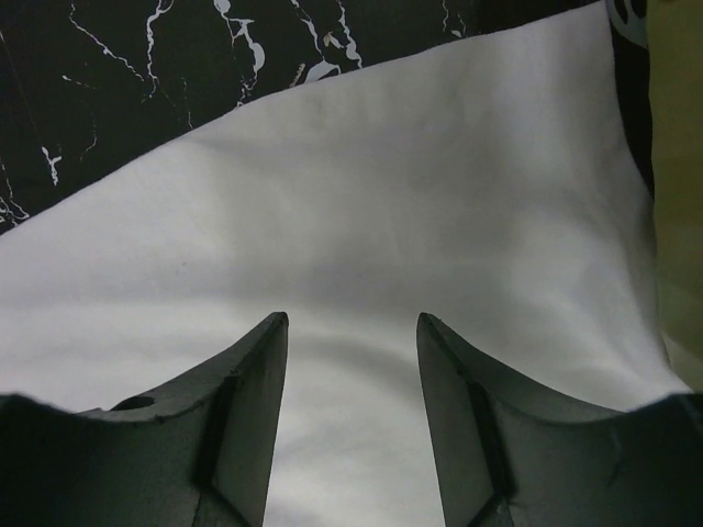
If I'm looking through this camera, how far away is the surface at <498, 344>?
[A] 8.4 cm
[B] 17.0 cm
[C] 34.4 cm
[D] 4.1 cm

B

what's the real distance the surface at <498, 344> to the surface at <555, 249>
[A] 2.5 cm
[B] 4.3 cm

B

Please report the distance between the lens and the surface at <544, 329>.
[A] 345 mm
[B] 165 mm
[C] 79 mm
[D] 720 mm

B

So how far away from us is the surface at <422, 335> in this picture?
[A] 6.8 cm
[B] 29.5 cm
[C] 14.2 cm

C

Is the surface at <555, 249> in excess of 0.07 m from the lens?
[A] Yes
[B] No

A

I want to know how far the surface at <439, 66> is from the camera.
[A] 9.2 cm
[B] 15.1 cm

B

